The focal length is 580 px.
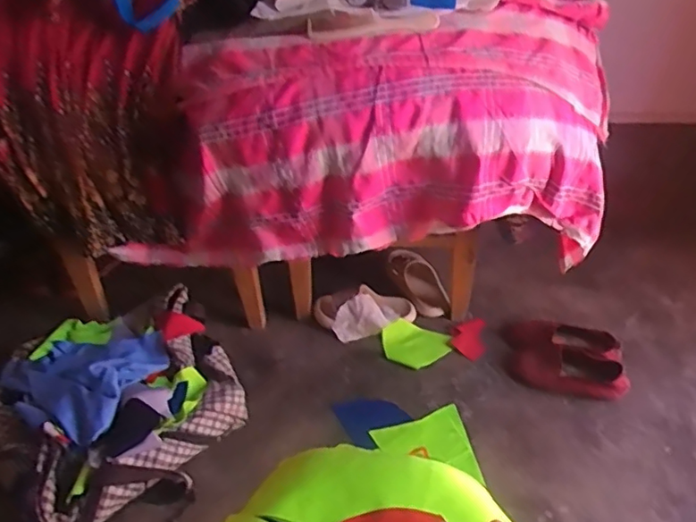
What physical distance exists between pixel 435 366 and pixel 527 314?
323 millimetres

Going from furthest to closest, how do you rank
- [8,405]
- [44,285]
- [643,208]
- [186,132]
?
[643,208] → [44,285] → [8,405] → [186,132]

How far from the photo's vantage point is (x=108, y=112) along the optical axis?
0.957 m

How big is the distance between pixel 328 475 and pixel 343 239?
50.0 cm

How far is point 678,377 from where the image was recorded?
1.214 meters

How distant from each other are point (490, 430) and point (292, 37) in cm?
80.1

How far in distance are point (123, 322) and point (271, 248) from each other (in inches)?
16.76

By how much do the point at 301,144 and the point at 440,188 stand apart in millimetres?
235

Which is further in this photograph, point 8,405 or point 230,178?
point 8,405

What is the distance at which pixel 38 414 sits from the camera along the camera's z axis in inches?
41.77

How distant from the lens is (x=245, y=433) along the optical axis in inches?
43.98

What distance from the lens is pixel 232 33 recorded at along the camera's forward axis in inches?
36.50

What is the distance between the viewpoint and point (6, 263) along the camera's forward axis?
1.255m

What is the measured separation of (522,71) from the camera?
0.902 meters

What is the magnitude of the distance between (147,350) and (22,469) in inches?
11.07

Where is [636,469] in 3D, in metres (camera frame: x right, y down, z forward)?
(0.529, 0.382, 1.052)

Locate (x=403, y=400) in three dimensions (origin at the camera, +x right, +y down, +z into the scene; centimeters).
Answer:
(11.1, 28.0, 116.3)

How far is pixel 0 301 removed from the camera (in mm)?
1322

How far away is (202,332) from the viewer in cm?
119.0

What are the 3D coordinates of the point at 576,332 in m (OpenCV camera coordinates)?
(0.493, 0.155, 1.240)

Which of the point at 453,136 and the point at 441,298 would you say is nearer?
the point at 453,136

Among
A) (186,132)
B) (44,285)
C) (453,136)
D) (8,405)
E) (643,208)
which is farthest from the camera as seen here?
(643,208)

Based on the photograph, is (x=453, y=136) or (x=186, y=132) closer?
(x=453, y=136)
